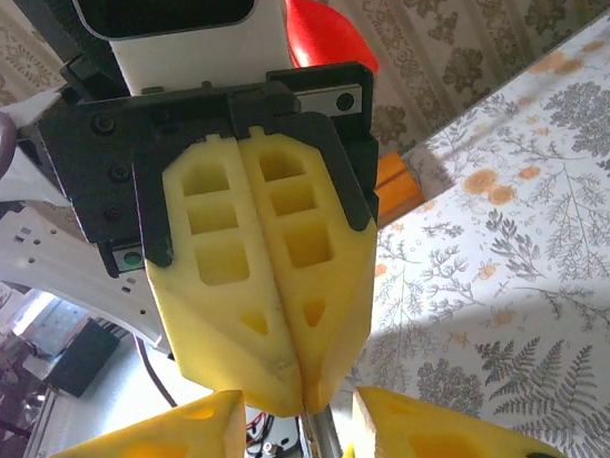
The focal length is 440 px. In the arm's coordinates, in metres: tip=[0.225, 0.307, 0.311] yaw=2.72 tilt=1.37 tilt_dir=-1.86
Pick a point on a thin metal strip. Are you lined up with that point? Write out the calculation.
Thin metal strip: at (310, 456)
Going straight down, the gripper lands at: (299, 408)
Error right in the picture ≈ -0.003 m
Error up in the picture ≈ -0.007 m
Picture right, in the arm's axes = (cos(yaw), sin(yaw)) = (cos(2.72), sin(2.72)) = (-0.912, 0.409)
Picture up, in the arm's axes = (-sin(yaw), cos(yaw)) = (-0.409, -0.912)
Move = error right * picture right + error up * picture up = -0.003 * (-0.912, 0.409) + (-0.007) * (-0.409, -0.912) = (0.006, 0.005) m
Goal = tip + move = (0.225, 0.307) + (0.006, 0.005) = (0.231, 0.312) m
Length of the move = sqrt(0.006^2 + 0.005^2) = 0.008 m
Lined up (within 0.02 m)? 0.008 < 0.02, so yes
